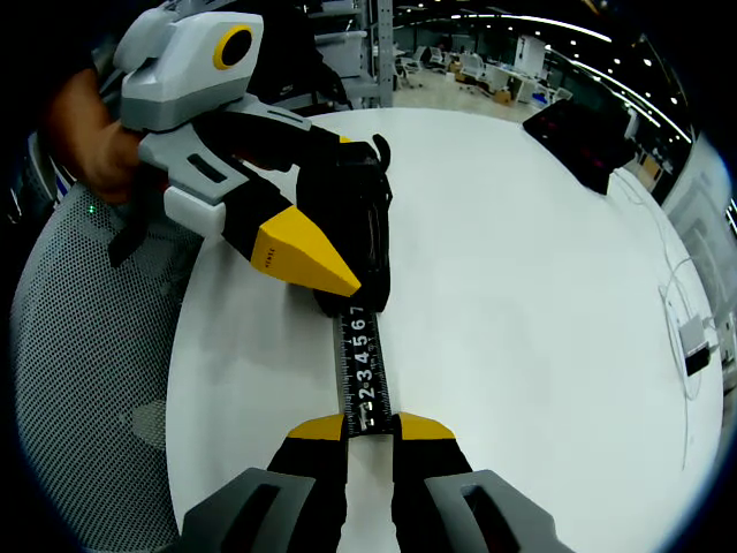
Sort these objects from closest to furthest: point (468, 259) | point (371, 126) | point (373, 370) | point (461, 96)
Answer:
point (373, 370)
point (468, 259)
point (371, 126)
point (461, 96)

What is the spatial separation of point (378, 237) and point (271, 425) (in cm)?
12.8

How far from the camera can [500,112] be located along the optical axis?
1996mm

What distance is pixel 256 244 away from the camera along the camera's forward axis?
0.304 feet

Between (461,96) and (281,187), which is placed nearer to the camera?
(281,187)

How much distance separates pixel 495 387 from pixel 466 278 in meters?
0.082

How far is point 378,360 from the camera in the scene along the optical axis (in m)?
0.119

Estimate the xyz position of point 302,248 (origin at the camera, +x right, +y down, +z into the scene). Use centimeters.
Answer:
(-2.8, -1.8, 9.5)

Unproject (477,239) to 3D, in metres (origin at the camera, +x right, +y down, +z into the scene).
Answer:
(0.091, -0.046, 0.189)

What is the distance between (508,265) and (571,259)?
87mm

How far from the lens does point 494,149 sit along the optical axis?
27.8cm

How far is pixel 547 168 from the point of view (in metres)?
0.264

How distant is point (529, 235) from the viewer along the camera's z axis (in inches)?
7.57

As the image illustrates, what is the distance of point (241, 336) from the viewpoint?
15.4 cm

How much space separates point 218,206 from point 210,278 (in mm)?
131

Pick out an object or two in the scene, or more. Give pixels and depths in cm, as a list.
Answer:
- case (351, 219): 11.4 cm
- blade (363, 375): 11.5 cm

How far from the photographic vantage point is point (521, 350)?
14.2 cm

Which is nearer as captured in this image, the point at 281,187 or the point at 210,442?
the point at 210,442
